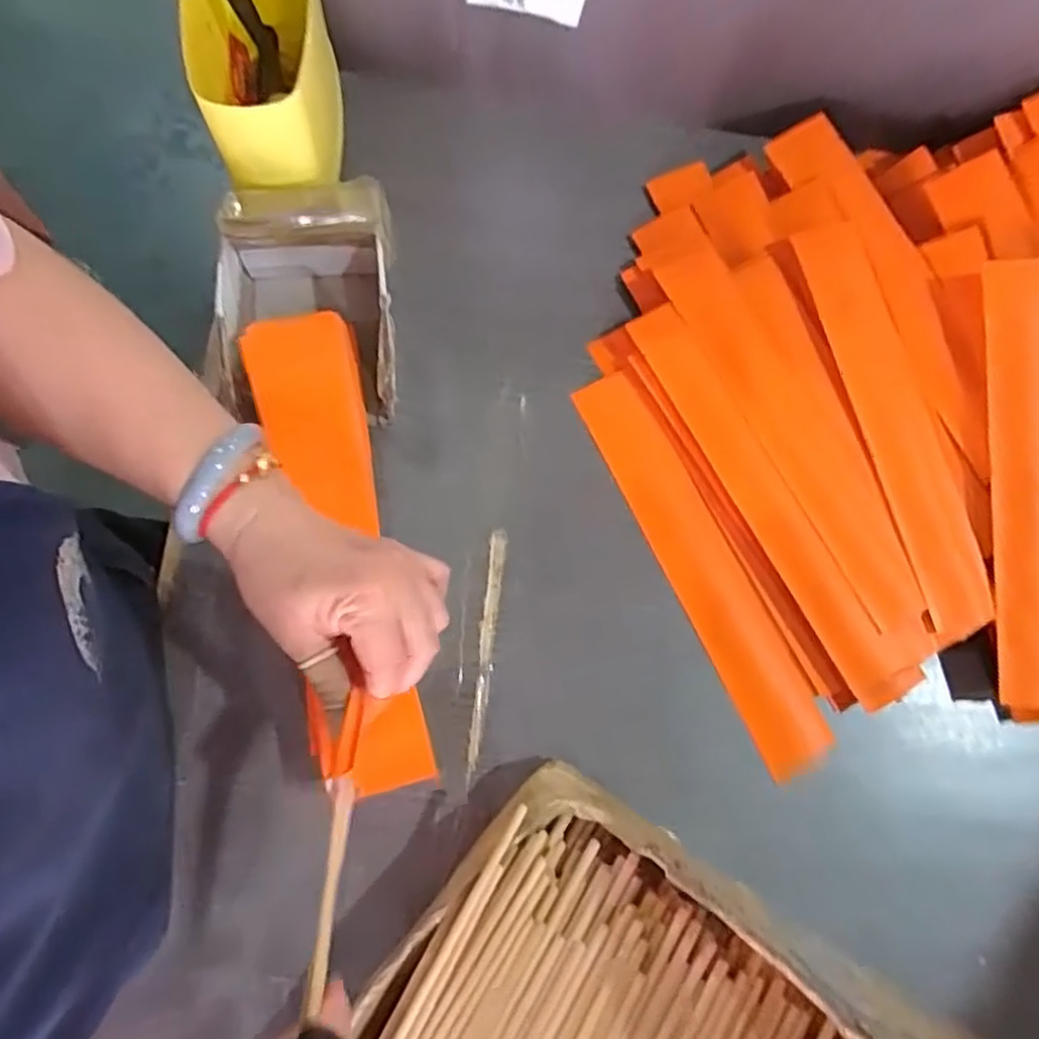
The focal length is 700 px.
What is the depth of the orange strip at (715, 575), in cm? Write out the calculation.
Opposite edges: (600, 376), (810, 766)
Actual span ≈ 29.6 cm
Span in the image = √((810 − 600)² + (766 − 376)²) = 443 px
Depth = focal length × actual span ÷ span in the image = 700 × 29.6 ÷ 443 = 46.8 cm
